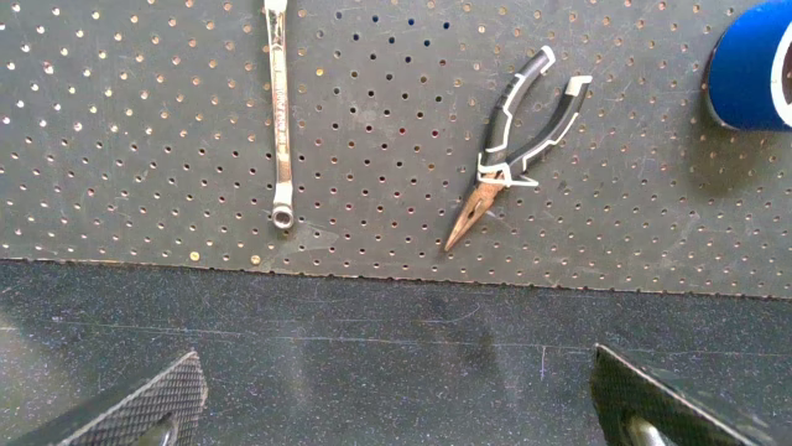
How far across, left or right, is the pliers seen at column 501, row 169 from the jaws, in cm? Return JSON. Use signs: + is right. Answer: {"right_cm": 7.3}
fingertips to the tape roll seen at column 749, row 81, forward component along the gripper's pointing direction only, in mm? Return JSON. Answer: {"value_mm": 245}
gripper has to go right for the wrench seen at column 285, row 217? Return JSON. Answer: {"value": false}
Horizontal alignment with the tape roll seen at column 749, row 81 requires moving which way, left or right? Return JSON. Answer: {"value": "right"}
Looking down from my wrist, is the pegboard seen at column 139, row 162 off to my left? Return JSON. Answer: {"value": true}
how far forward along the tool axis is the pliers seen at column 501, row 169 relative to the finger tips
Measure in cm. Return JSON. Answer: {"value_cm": 23.2}
